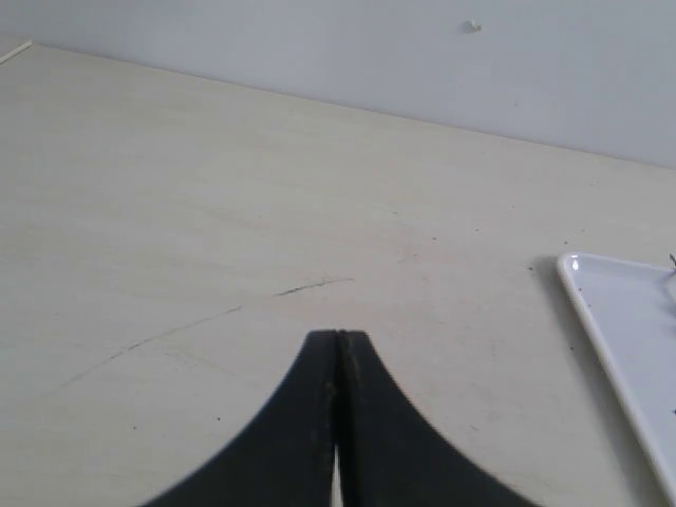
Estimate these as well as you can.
### i need the depth for the point at (457, 459)
(Unit: centimetres)
approx. 7.0cm

### Locate the tray with one point.
(623, 318)

### Estimate the distance that separates the thin dark scratch at (312, 286) and the point at (35, 382). (Unit: centimetres)
approx. 17.8cm

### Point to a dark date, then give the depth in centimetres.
no dark date in this image

### Which has more distance from the camera: the point at (419, 146) or the point at (374, 255)?
the point at (419, 146)

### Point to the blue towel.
no blue towel in this image

